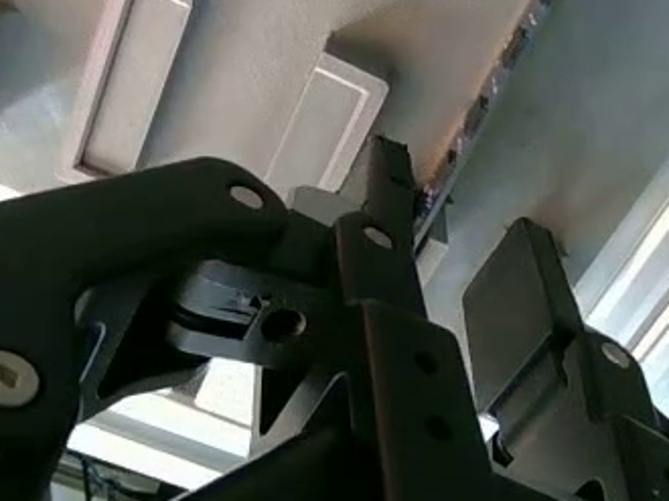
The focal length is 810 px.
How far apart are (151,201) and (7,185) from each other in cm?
13.1

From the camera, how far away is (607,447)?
98 mm

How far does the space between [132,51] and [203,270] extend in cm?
9.7

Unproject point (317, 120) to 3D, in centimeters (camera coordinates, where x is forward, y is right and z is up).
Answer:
(19.3, -0.4, 3.1)

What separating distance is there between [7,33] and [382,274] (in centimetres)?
13.0

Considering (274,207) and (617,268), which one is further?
(617,268)

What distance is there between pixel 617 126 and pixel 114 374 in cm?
14.4

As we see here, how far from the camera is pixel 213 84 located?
19.9 cm

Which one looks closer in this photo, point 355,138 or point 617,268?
point 355,138

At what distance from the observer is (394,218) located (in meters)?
0.132

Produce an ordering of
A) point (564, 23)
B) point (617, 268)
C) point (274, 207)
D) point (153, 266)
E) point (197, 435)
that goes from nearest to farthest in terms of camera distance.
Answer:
point (153, 266) < point (274, 207) < point (564, 23) < point (617, 268) < point (197, 435)

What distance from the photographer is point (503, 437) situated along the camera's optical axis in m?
0.128

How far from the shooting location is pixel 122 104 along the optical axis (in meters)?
0.195

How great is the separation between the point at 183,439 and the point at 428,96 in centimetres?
14.3

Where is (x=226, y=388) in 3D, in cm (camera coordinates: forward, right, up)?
(25.5, -3.4, -4.4)

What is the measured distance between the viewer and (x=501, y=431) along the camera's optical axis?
0.130m

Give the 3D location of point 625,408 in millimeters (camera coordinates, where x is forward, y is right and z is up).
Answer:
(110, 41, -22)

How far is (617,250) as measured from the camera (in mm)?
220

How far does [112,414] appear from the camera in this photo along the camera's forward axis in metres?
0.265

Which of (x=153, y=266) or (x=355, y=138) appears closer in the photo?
(x=153, y=266)

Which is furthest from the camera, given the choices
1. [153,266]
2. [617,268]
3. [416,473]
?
[617,268]

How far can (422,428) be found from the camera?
82 mm

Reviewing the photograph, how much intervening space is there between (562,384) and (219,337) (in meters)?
0.051
